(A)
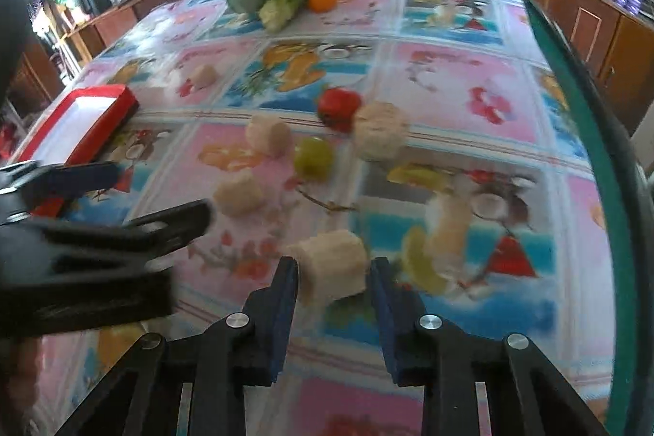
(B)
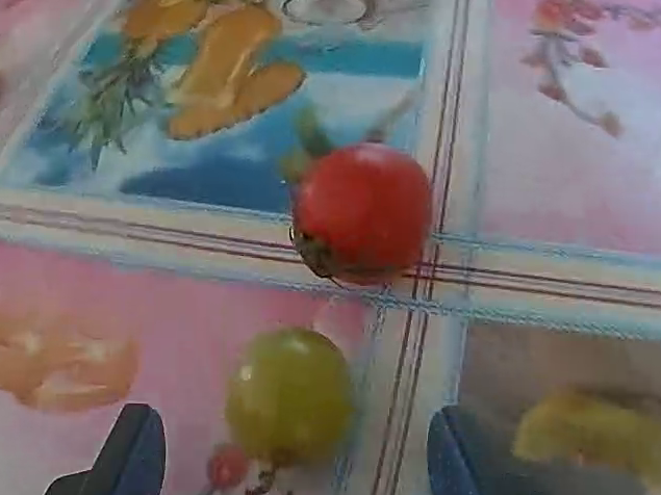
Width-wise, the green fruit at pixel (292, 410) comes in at 24 mm.
